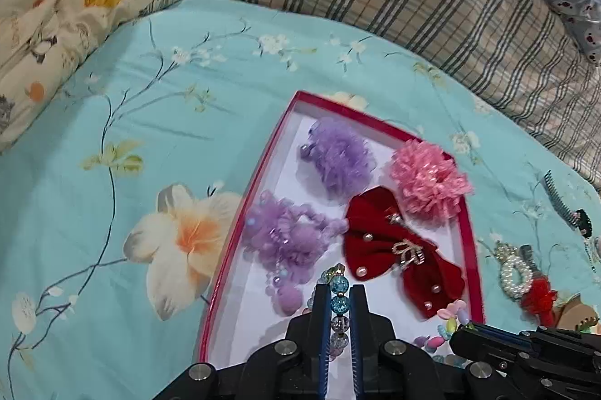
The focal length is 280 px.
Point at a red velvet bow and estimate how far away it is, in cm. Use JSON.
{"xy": [398, 255], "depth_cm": 23.2}
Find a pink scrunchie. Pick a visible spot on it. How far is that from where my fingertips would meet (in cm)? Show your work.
Where the fingertips would meet: pixel (337, 293), depth ≈ 13.1 cm
Pink scrunchie: pixel (429, 182), depth ≈ 27.0 cm
Forward = object depth - fingertip depth = 27.0 - 13.1 = 13.9 cm
Right of the fingertips ≈ 9.2 cm
Down from the fingertips ≈ -7.3 cm
Distance = sqrt(forward^2 + right^2 + down^2) = sqrt(13.9^2 + 9.2^2 + (-7.3)^2) = 18.2 cm
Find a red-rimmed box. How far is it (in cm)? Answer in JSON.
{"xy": [471, 250], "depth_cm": 25.3}
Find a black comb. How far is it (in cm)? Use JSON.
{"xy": [559, 200], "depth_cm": 42.4}
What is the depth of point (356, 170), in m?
0.254
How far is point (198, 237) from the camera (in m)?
0.185
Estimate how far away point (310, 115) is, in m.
0.301
